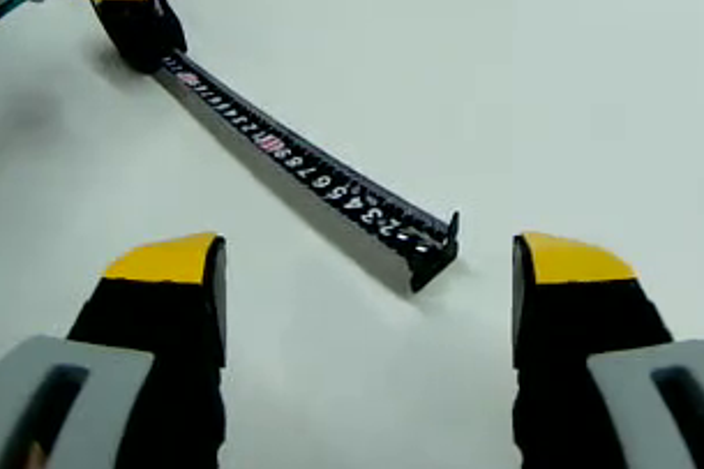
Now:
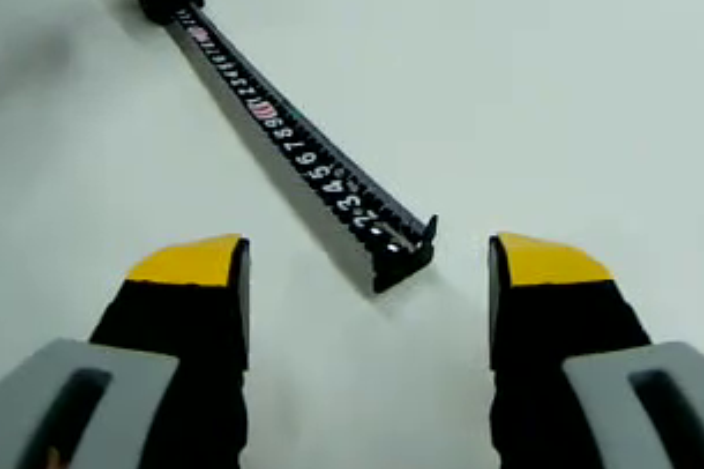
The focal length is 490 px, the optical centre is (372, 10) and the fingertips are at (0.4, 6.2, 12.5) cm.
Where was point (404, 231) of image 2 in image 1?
[429, 232]
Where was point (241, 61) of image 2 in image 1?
[237, 99]
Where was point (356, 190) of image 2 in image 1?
[376, 203]
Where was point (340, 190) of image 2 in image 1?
[360, 206]
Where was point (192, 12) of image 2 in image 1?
[178, 58]
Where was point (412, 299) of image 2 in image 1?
[444, 293]
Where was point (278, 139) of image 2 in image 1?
[290, 168]
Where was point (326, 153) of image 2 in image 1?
[340, 174]
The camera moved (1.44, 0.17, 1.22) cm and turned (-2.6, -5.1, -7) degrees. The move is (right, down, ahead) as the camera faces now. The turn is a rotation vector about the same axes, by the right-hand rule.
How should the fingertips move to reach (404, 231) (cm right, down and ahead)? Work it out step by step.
Same point in image 1: (429, 232)
Lens distortion: significant, but it mostly cancels in the depth
With the camera's turn undone = (429, 232) rotated by (2.6, 5.1, 7) degrees = (446, 216)
Shift in x = 446 - 404 = 42 px
Pixels from centre = 446 - 372 = 74 px
Depth = (focal length · move right - pixels from centre · move ahead) / shift = (490 · 1.44 - 74 · 1.22) / 42 = (705.6 - 90.28) / 42 = 615.32 / 42 = 14.7 cm
Right of the camera ≈ 1.0 cm
Down from the camera ≈ 7.2 cm
From the fingertips = (right, down, depth) - fingertips = (1.0, 7.2, 14.7) - (0.4, 6.2, 12.5) = (0.6, 1.0, 2.2) cm
Between the fingers? no
